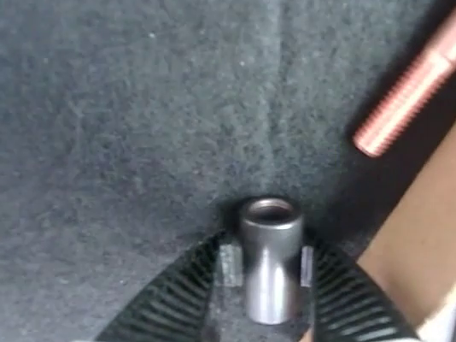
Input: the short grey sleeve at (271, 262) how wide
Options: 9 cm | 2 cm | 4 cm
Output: 2 cm
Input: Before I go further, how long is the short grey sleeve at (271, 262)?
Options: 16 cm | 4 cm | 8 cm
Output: 4 cm
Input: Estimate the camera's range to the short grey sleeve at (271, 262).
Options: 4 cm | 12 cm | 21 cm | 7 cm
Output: 12 cm
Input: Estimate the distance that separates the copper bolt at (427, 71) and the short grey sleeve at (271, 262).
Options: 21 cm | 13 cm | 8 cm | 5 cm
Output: 8 cm
